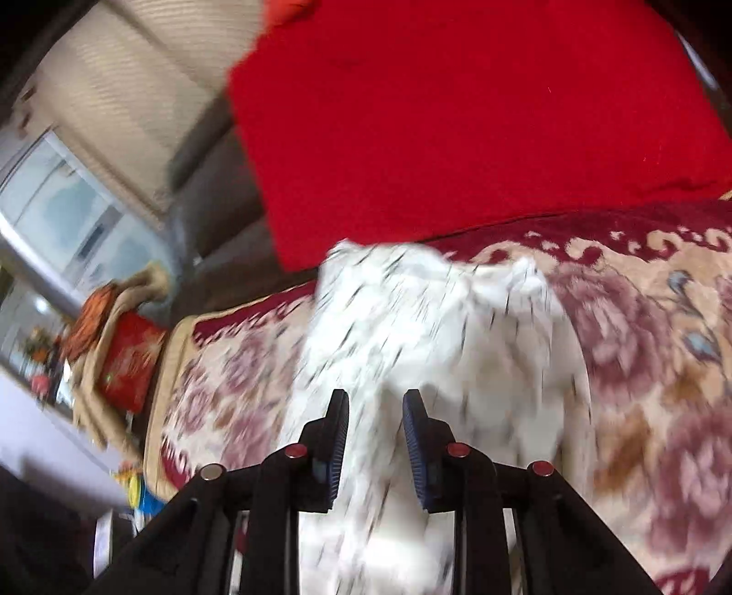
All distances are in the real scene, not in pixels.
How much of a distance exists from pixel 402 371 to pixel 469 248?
0.771 ft

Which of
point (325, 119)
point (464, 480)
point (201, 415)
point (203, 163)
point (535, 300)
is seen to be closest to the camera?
point (464, 480)

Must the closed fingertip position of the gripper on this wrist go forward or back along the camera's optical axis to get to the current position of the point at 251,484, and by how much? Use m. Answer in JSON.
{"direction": "back", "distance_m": 0.062}

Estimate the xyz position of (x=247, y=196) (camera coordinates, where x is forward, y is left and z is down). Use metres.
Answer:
(0.542, 0.273, -0.278)

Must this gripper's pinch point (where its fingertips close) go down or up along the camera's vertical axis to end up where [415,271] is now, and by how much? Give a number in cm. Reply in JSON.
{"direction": "up", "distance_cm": 7.5}

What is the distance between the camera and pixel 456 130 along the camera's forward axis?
31.1 centimetres

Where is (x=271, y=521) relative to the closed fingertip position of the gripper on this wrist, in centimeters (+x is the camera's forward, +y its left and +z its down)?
(-7.8, 2.4, 1.0)

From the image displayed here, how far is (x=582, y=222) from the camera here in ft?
0.863

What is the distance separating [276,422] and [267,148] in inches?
18.79

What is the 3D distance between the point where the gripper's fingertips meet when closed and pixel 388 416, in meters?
0.044

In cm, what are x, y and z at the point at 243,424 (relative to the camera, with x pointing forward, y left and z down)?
(39.6, 20.2, 16.1)

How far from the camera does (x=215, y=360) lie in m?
0.585

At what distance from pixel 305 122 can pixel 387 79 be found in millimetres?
163

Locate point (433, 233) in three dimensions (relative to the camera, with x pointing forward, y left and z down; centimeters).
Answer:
(39.4, -9.1, -13.0)

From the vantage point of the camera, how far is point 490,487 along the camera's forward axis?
0.200 ft

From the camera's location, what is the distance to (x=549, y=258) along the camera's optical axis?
0.256m

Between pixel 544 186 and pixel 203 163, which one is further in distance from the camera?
pixel 203 163

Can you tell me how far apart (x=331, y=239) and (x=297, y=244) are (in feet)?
0.255

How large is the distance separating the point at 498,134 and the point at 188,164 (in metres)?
0.769

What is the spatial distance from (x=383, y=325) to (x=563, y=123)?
0.356 meters

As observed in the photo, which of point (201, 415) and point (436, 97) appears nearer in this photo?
point (436, 97)

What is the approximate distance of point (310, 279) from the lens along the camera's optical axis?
0.540m

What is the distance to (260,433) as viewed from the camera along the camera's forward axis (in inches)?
13.43

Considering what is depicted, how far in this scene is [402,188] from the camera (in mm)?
386

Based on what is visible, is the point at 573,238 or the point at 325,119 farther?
the point at 325,119

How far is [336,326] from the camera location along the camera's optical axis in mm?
236

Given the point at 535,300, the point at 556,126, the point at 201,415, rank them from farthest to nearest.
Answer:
the point at 201,415
the point at 556,126
the point at 535,300
